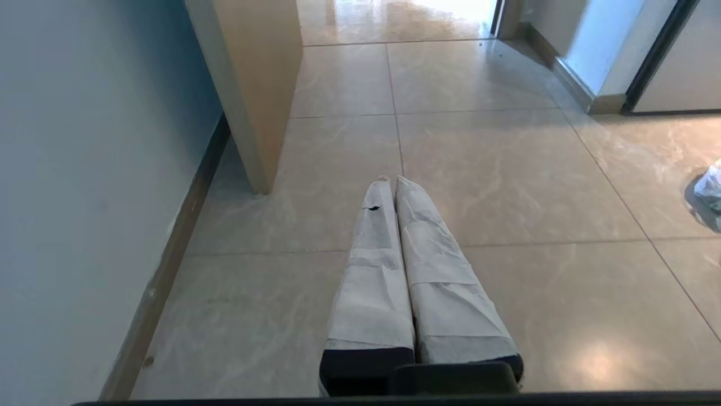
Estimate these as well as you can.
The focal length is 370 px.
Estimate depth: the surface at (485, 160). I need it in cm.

Close to 117.3 centimetres.

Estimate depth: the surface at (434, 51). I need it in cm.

Close to 170.5 centimetres.

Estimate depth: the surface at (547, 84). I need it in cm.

Close to 147.4 centimetres.

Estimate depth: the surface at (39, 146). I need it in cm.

Close to 55.1 centimetres.

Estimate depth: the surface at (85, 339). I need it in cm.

Close to 62.6 centimetres.

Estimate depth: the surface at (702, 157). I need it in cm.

Close to 114.3 centimetres.

